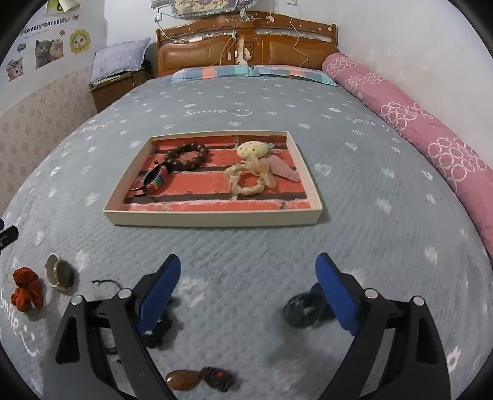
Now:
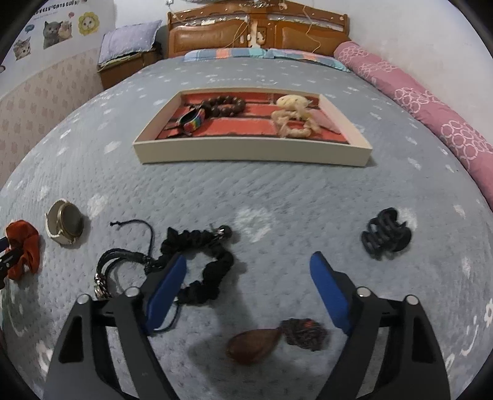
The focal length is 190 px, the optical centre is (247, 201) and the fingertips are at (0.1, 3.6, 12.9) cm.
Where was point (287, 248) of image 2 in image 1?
[216, 314]
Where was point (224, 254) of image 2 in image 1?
[168, 315]
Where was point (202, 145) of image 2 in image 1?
[155, 217]
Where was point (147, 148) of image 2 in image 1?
[115, 215]
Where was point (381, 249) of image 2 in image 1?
[302, 320]
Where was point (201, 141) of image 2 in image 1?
[155, 214]
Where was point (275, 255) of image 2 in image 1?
[206, 319]
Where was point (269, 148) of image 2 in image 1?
[212, 219]
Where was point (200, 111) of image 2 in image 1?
[162, 168]
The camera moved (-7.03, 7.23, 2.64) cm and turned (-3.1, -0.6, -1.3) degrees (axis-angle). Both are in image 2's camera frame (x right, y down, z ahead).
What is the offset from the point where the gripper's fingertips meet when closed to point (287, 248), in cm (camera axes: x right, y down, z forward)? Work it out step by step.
Same point in image 1: (216, 314)
Lens distortion: too large to triangulate
Estimated depth ≈ 16.1 cm
Right of the camera ≈ 3.6 cm
Down from the camera ≈ 4.1 cm
From the fingertips = (right, down, depth) - fingertips = (3.6, 4.1, 16.1) - (0.1, 3.6, 12.9) = (3.5, 0.5, 3.2) cm
If I closed now, would that point be between the fingertips? no
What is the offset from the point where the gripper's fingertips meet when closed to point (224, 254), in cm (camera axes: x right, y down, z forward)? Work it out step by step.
Same point in image 1: (168, 315)
Lens distortion: too large to triangulate
Estimated depth ≈ 14.7 cm
Right of the camera = (x - centre x) · depth / focal length = (224 - 247) · 14.7 / 190 = -1.8 cm
Down from the camera = (y - centre y) · depth / focal length = (254 - 201) · 14.7 / 190 = 4.1 cm
From the fingertips = (right, down, depth) - fingertips = (-1.8, 4.1, 14.7) - (0.1, 3.6, 12.9) = (-1.9, 0.5, 1.8) cm
If I closed now, would that point be between the fingertips? no
